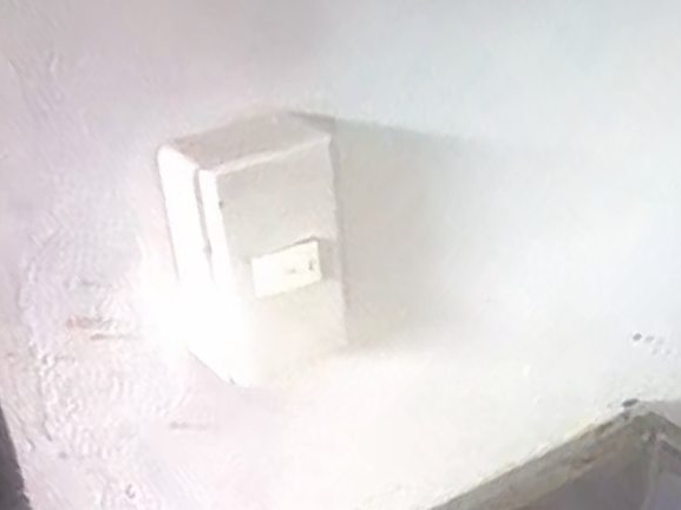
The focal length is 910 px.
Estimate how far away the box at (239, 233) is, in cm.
46.5
